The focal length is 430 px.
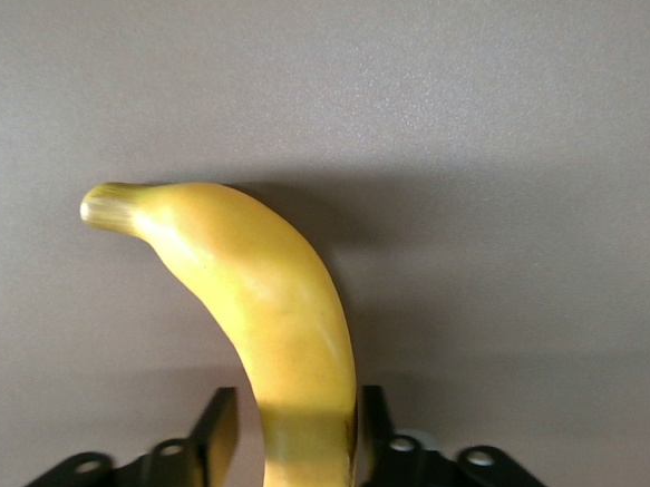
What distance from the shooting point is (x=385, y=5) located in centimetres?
13.8

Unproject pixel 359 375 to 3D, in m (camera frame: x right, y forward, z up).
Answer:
(0.013, 0.165, -0.050)

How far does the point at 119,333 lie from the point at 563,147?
176 mm

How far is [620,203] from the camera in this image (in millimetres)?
144

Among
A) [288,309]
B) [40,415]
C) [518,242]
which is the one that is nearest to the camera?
[288,309]

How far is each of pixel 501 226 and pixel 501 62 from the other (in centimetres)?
5.4

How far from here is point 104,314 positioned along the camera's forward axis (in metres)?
0.169

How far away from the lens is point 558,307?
15.3 cm

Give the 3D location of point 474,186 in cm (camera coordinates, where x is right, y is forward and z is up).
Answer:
(5.1, 14.7, 1.9)

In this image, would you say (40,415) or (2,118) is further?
(40,415)

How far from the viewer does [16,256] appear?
0.548ft

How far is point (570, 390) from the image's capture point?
159 millimetres

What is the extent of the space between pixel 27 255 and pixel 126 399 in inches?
2.72

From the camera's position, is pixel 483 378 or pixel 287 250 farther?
pixel 483 378

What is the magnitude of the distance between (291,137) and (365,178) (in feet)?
0.095

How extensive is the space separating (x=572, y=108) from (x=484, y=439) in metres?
0.125

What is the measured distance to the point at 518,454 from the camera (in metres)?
0.167

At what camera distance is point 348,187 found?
151mm

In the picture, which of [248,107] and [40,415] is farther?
[40,415]

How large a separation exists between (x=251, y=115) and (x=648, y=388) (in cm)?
17.4

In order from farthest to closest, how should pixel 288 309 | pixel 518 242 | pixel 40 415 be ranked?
pixel 40 415 → pixel 518 242 → pixel 288 309

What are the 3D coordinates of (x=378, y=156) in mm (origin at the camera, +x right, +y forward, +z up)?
(18, 148, 30)

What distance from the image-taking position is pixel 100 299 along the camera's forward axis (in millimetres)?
168
